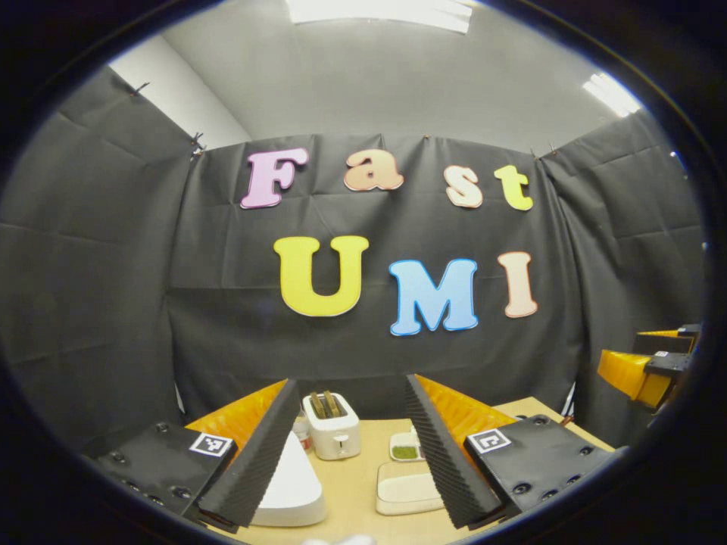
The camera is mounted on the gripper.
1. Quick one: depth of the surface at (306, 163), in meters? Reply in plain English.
The surface at (306, 163) is at a depth of 0.978 meters.
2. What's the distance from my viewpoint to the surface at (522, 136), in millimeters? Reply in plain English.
The z-distance from the camera to the surface at (522, 136) is 1871 millimeters.
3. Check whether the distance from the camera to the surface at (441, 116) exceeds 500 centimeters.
No
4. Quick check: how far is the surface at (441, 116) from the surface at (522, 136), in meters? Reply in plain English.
The surface at (522, 136) lies at a distance from the surface at (441, 116) of about 1.000 meters.
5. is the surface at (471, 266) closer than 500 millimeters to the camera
No
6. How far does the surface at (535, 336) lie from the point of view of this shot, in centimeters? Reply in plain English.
The camera is separated from the surface at (535, 336) by 78.9 centimeters.
